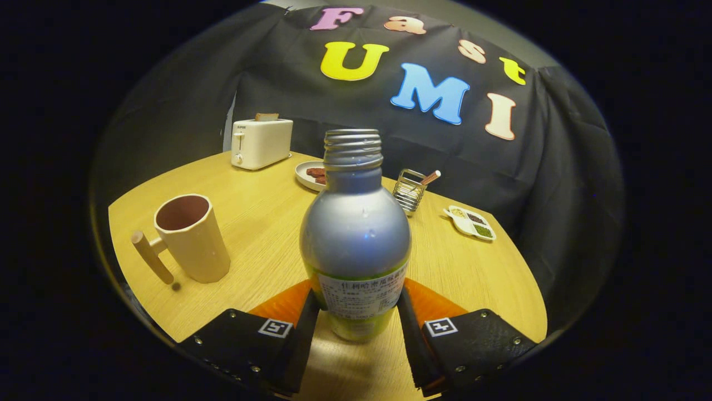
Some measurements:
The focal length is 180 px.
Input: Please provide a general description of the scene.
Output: A gripper with black and orange fingers holds a silver metal bottle over a light wooden table. A mug, a toaster, a plate of food, a glass and a small divided dish are arranged around it. Behind the table, colourful letters are attached to a dark cloth backdrop.
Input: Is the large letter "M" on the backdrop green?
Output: No, it is blue.
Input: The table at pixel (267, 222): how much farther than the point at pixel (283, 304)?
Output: About 19.9 centimetres
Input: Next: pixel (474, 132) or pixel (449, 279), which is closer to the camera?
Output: Pixel (449, 279)
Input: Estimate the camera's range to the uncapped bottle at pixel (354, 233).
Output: About 7.4 centimetres
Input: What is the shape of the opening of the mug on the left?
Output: It is round.
